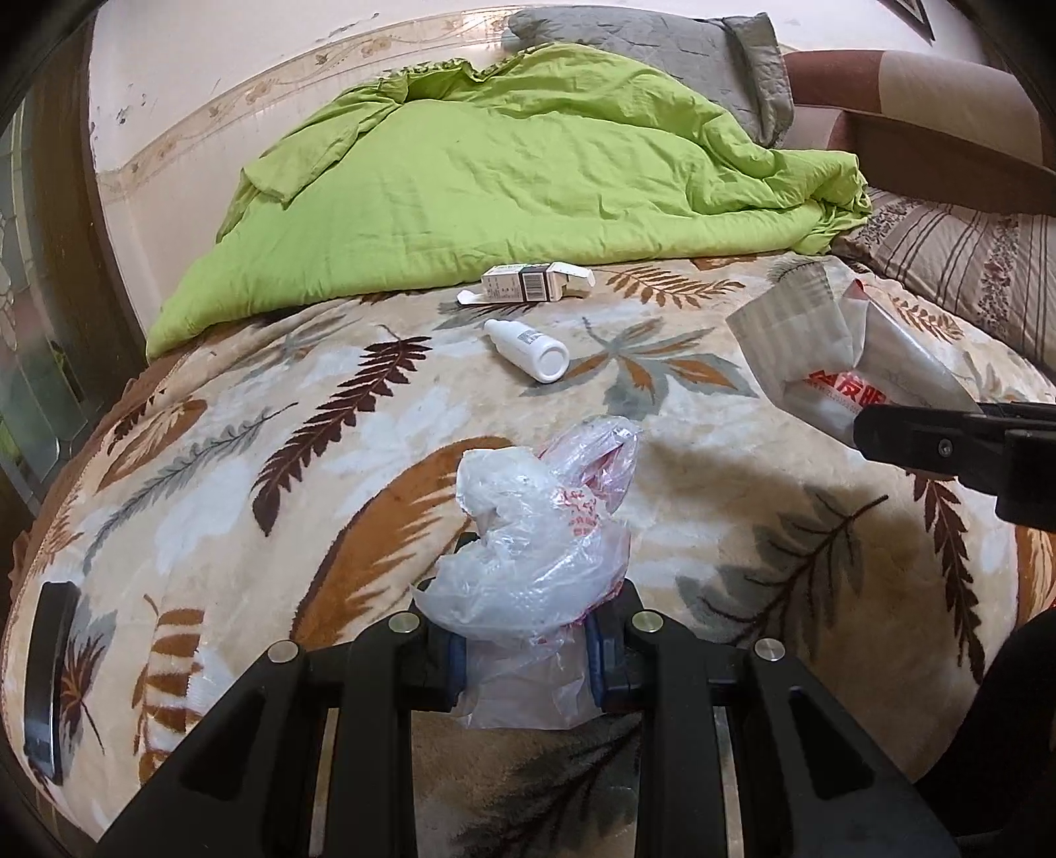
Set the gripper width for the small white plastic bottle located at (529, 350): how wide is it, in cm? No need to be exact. around 3 cm
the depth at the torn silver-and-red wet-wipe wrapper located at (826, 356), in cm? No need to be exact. around 10 cm
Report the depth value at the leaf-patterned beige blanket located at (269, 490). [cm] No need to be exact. around 19 cm
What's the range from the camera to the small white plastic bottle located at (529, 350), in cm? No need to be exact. around 26 cm
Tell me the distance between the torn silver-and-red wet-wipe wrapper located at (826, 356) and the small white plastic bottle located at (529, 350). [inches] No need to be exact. around 7 in
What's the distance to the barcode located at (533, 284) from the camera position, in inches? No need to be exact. around 15 in
